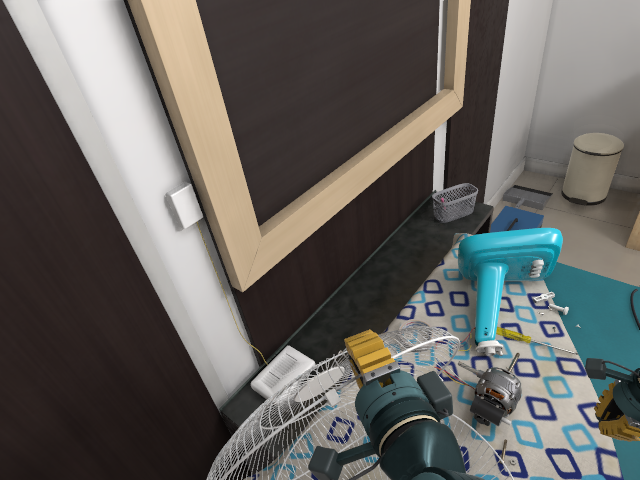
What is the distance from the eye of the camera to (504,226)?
225.5cm

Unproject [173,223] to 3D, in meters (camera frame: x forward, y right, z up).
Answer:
(0.863, -0.301, 0.034)

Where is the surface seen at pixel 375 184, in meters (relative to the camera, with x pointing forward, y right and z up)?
(1.413, 0.187, 0.187)

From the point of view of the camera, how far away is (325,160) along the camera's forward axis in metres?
1.16

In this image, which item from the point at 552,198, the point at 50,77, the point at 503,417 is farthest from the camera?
the point at 552,198

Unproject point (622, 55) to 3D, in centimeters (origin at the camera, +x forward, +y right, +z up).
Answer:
(229.3, 165.2, 100.7)

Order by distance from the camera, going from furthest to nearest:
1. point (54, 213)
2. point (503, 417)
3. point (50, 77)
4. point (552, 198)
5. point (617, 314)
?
point (552, 198) → point (617, 314) → point (503, 417) → point (54, 213) → point (50, 77)

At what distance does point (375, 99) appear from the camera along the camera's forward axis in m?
1.26

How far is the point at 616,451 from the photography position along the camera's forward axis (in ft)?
2.66

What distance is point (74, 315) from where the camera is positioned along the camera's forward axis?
0.74 m

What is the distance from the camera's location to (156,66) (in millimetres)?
698

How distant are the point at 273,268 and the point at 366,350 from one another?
0.70 m

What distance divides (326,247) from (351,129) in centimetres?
36.0

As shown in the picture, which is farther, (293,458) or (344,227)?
(344,227)

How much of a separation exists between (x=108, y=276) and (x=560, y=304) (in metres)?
1.08

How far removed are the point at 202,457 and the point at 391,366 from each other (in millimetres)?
942

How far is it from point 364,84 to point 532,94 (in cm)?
192.3

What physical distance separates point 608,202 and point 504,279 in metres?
1.93

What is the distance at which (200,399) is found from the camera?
1064 millimetres

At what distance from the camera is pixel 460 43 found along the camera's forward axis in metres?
1.49

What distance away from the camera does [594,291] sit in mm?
1121

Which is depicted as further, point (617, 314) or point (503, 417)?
point (617, 314)

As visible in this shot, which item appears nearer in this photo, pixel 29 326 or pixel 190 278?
pixel 29 326
